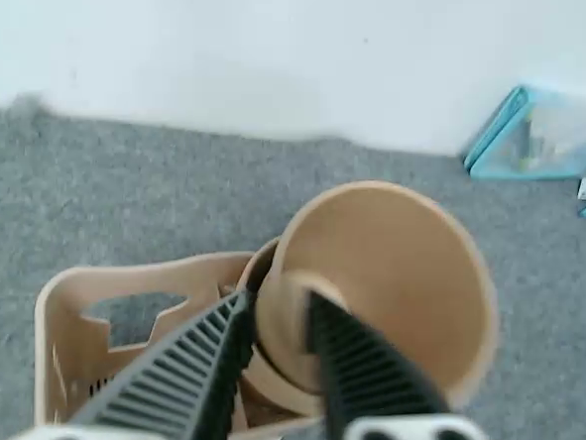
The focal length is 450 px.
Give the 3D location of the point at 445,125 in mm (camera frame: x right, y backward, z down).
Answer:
(167, -492, -103)

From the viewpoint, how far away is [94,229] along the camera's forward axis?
33.6 centimetres

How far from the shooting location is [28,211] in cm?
32.4

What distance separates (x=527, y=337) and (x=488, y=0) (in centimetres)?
31.4

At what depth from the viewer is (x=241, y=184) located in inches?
15.98

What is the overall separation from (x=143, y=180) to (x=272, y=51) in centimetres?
15.3

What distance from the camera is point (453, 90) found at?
0.450 metres

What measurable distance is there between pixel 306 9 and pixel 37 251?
0.267m

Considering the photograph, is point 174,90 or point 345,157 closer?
point 174,90

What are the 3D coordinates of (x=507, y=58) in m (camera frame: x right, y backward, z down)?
(0.202, -0.426, -0.152)

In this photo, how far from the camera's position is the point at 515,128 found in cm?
49.2

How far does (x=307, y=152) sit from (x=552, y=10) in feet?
0.804

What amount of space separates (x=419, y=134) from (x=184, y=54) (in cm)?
26.8

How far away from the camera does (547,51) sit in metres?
0.425

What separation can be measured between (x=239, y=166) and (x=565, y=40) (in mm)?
324

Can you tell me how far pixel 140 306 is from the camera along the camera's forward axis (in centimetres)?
32.1

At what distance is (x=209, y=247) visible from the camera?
0.364 meters

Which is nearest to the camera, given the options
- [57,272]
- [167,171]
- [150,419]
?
[150,419]

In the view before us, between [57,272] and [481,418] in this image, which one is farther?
[481,418]

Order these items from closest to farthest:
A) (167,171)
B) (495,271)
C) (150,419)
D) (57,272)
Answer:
1. (150,419)
2. (57,272)
3. (167,171)
4. (495,271)

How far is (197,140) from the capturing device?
0.412m

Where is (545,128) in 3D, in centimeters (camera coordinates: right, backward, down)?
(28.1, -50.3, -10.2)
